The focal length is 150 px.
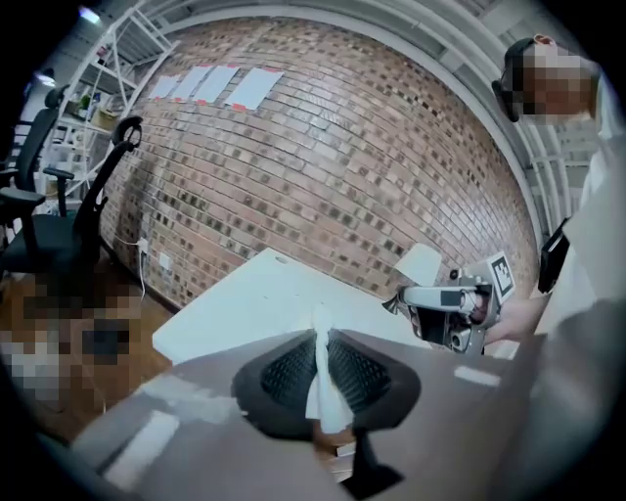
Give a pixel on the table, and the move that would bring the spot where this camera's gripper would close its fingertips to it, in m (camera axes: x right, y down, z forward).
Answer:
(260,299), offset (-0.143, 0.053, 0.221)

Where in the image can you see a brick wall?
(323, 166)

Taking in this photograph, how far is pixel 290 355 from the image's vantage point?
0.077 metres

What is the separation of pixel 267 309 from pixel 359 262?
55.1 centimetres

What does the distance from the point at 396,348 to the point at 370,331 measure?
412 millimetres

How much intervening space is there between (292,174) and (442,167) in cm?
85.4

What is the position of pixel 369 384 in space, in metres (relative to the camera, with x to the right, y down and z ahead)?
(0.027, 0.069, 0.062)

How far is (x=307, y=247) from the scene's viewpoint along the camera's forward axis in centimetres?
71.8

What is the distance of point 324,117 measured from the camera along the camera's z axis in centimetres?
57.0

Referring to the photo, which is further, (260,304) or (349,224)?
(349,224)

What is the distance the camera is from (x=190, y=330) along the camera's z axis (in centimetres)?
17.1

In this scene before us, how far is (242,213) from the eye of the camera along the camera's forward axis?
2.187ft

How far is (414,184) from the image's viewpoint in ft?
2.158

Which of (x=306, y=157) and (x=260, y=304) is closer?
(x=260, y=304)

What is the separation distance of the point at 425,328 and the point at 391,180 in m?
0.710

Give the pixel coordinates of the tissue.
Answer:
(321,386)

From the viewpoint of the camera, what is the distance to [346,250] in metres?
0.728

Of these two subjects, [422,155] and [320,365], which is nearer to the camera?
[320,365]

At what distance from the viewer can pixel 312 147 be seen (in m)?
0.606

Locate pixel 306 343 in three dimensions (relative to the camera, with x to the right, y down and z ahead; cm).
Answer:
(-0.8, 6.2, 9.4)
